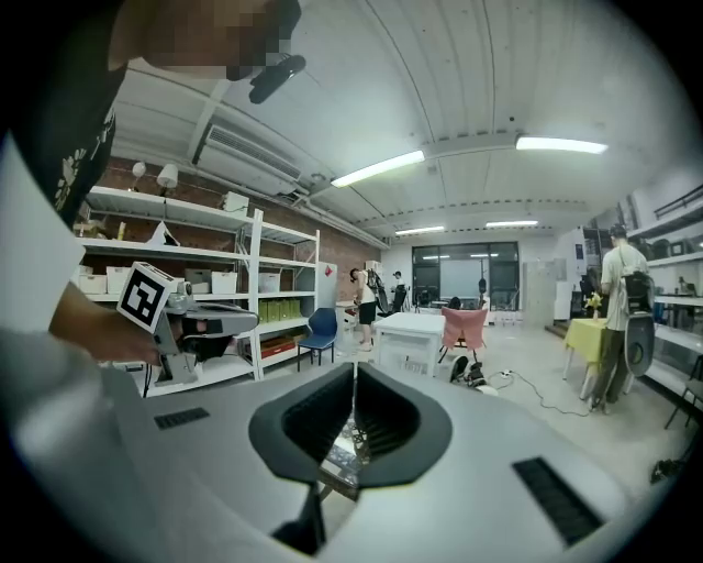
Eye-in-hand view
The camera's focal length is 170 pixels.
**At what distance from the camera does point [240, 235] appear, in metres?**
Point [240, 235] sits 1.979 m from the camera.

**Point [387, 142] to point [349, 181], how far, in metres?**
The real-world distance between point [387, 142] and point [349, 181] is approximately 0.679 m.

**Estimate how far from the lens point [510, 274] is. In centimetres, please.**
The range from the camera to point [510, 274] is 375.9 cm.

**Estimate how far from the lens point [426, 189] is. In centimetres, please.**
Point [426, 189] appears at a camera distance of 260.6 cm.

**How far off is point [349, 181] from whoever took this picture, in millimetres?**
Point [349, 181] lies at roughly 1922 mm from the camera.

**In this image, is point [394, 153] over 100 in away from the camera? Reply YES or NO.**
NO

